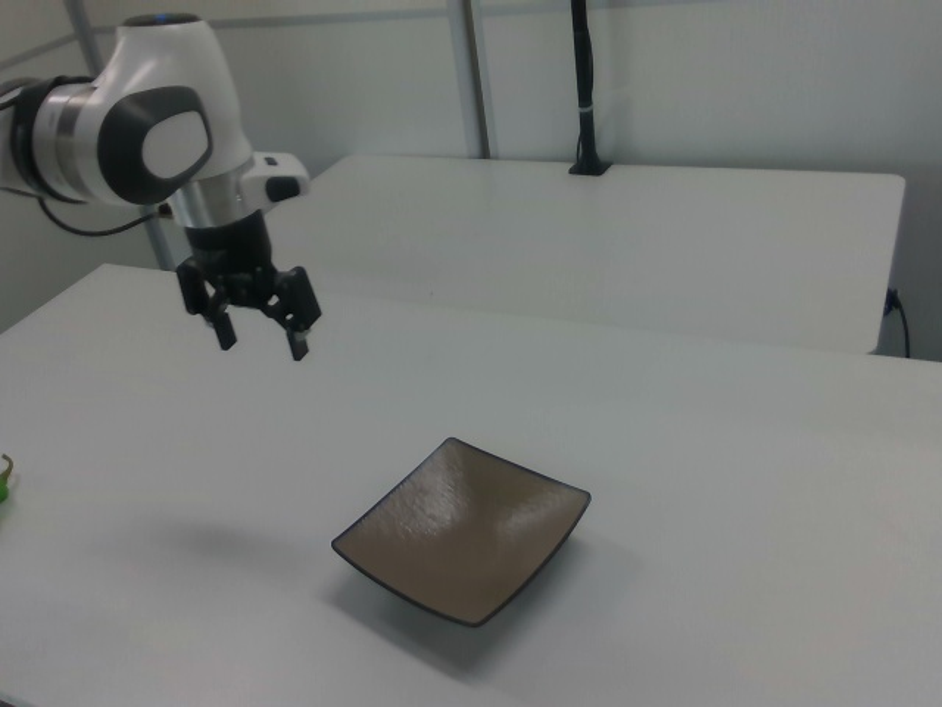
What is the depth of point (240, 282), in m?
0.895
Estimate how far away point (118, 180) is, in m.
0.704
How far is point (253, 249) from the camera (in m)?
0.863
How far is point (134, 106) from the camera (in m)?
0.701
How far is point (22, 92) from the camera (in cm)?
74.1
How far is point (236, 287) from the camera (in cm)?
90.3
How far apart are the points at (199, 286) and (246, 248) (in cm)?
11.3
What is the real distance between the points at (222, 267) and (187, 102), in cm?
17.4
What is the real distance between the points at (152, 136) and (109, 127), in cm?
3.2
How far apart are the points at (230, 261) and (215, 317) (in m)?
0.111
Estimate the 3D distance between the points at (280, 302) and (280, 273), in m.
0.036
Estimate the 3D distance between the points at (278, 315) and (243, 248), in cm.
8.2
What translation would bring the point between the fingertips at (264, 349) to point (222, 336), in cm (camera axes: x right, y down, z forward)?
-4.5, -1.4, 0.1
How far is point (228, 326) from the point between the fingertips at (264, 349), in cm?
4.8
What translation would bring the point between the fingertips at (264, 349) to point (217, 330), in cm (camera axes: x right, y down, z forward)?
-4.9, -2.0, -0.6
